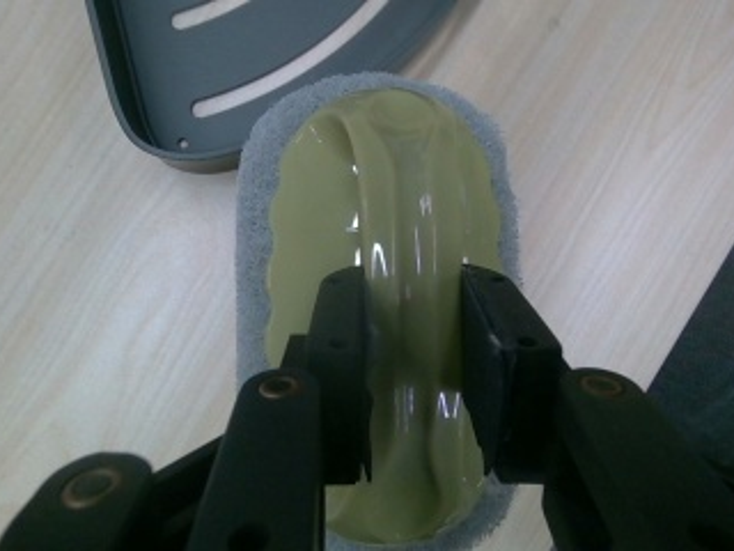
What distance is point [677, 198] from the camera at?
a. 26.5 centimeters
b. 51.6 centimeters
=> a.
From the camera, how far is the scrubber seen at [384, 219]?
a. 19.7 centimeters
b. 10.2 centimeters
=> b.
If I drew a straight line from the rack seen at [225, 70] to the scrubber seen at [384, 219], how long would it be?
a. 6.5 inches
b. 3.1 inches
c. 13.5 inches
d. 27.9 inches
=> a.
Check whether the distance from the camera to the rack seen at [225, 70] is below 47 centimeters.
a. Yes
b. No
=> a.
